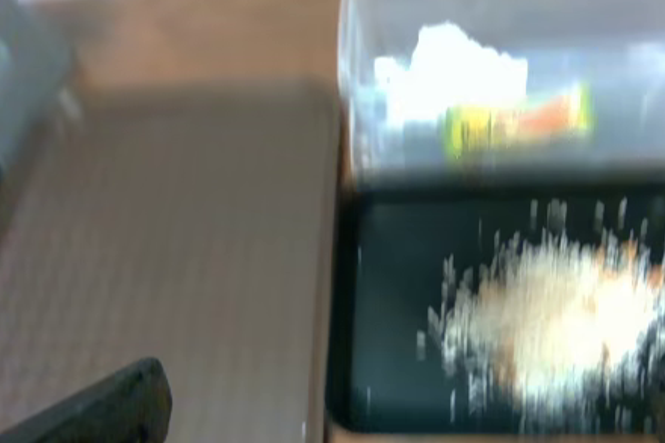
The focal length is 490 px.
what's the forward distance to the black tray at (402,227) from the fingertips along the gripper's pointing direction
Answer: 28.3 centimetres
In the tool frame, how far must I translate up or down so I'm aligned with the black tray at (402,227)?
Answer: 9.7 centimetres down
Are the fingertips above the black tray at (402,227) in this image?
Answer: no
